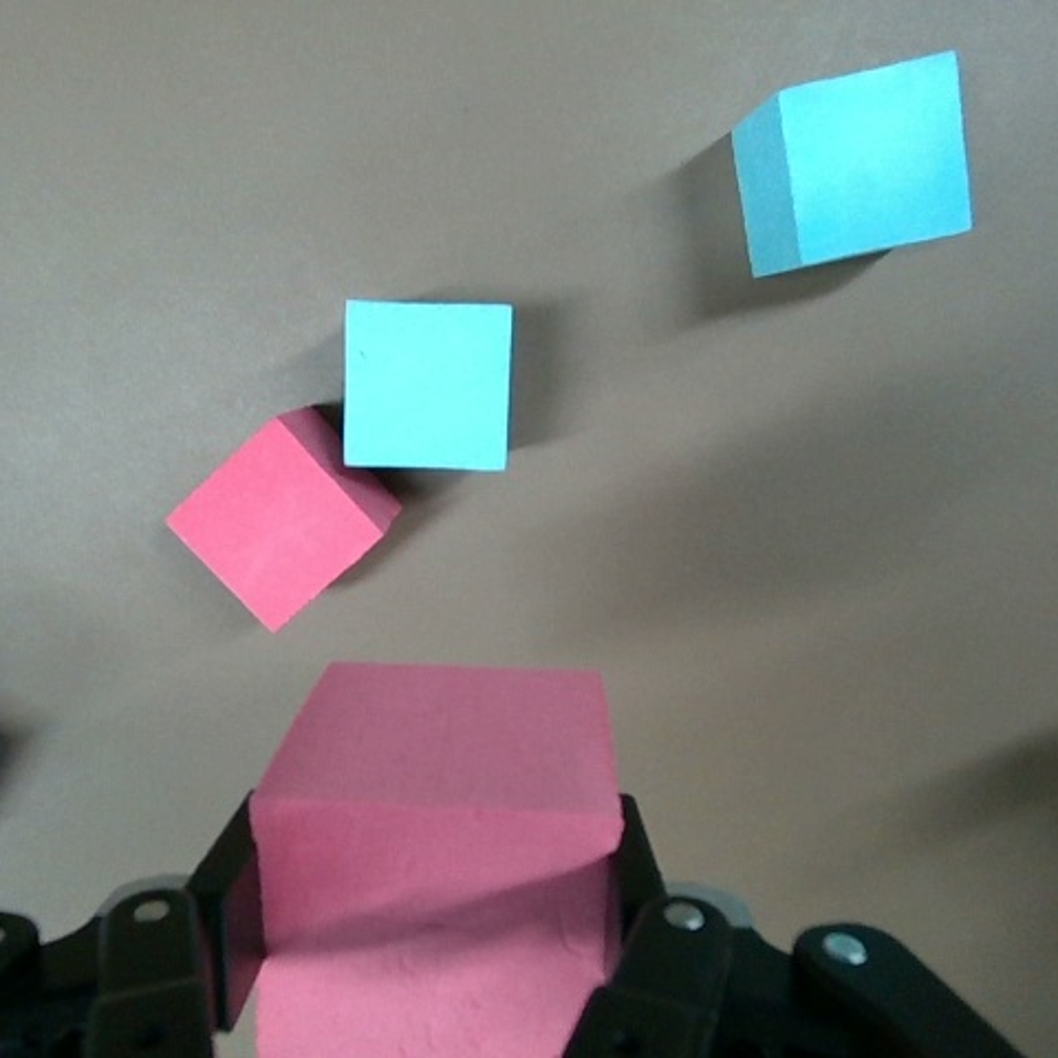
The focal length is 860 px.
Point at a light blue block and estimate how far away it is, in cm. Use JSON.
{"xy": [851, 164], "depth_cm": 29.2}
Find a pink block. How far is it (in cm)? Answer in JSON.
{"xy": [283, 519], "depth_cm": 31.9}
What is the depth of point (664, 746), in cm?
40.3
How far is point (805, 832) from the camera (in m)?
0.413
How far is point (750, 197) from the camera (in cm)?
33.8
